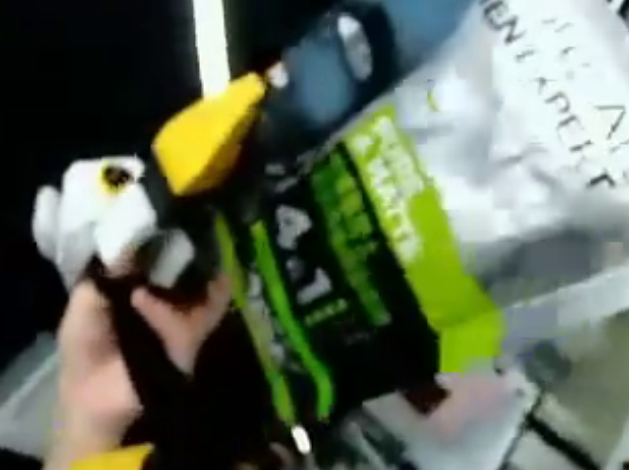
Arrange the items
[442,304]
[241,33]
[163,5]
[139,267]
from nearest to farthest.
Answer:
[442,304] < [139,267] < [163,5] < [241,33]

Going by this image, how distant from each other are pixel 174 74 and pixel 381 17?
7.575 feet

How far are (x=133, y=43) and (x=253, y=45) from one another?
0.728 meters

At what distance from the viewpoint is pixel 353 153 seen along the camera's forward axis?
0.401 ft

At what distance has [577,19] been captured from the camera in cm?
7.9

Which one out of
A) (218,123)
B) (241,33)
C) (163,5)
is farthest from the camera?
(241,33)

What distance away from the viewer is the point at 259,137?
6.01 inches

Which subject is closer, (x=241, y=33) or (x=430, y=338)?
(x=430, y=338)

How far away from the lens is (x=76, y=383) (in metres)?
0.216

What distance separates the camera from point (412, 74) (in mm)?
110

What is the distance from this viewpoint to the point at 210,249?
0.196 m

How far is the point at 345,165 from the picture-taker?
124 millimetres

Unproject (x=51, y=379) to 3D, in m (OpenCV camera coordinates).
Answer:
(-1.555, 0.780, 2.059)

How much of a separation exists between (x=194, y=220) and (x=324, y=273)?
0.244ft

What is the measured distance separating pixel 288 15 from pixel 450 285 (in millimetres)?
2587

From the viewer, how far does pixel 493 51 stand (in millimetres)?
93

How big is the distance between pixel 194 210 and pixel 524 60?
5.24 inches

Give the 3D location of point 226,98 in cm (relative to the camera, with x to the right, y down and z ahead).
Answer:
(-3.2, -4.8, 14.5)

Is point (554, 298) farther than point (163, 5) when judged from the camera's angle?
No

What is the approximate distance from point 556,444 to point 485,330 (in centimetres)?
79.1

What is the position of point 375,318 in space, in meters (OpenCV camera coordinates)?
(0.017, 0.023, 0.118)

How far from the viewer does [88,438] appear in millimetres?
215

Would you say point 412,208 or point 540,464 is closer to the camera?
point 412,208
